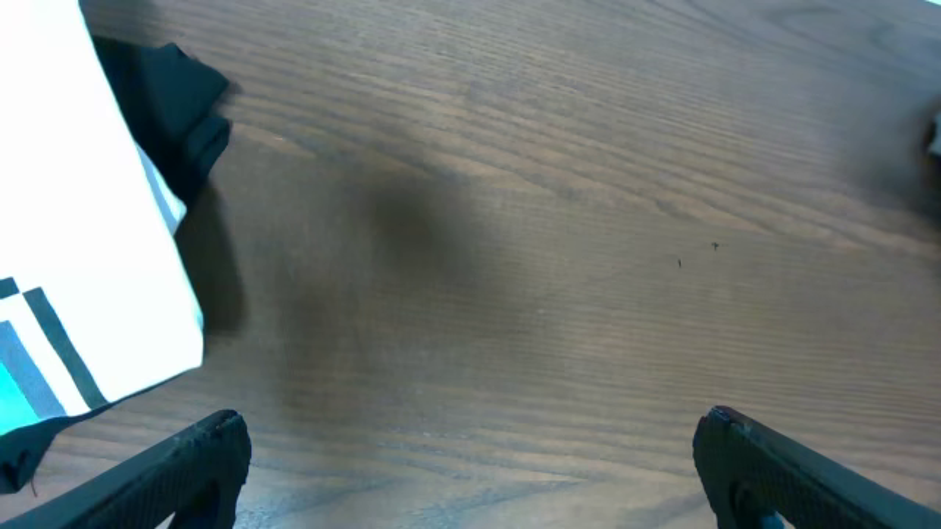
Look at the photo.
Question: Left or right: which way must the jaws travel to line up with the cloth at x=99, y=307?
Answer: Left

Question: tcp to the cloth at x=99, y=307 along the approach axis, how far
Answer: 0.079 m

